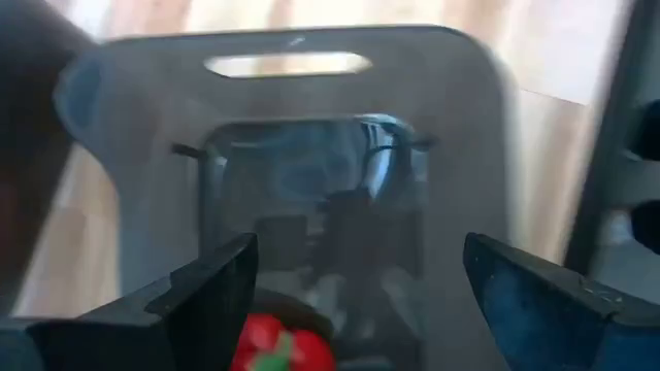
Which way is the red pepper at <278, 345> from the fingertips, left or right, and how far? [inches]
1.4 inches left

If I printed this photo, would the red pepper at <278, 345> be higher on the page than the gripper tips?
Nope

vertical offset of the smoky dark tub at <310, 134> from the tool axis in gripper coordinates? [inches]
0.8 inches up

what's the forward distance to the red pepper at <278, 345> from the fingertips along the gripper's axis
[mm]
29 millimeters

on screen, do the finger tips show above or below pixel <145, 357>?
Above

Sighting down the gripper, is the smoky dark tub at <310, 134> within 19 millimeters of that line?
Nope

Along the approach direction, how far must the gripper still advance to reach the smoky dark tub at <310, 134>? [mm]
86 millimeters

